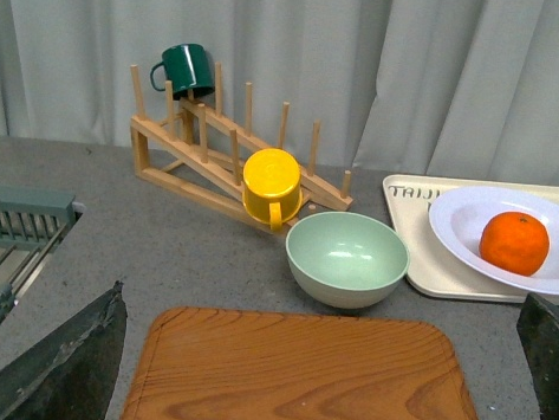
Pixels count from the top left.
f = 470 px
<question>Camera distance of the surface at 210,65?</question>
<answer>Around 29.0 inches.</answer>
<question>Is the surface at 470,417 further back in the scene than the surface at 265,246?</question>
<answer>No.</answer>
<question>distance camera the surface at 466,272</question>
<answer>Around 23.0 inches.</answer>
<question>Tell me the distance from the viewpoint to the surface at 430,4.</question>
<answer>Around 25.7 inches.</answer>
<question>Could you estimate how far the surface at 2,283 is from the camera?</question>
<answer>Around 24.0 inches.</answer>
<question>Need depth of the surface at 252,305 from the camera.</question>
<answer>Around 20.1 inches.</answer>
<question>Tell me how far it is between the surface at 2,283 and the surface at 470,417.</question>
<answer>Around 22.6 inches.</answer>
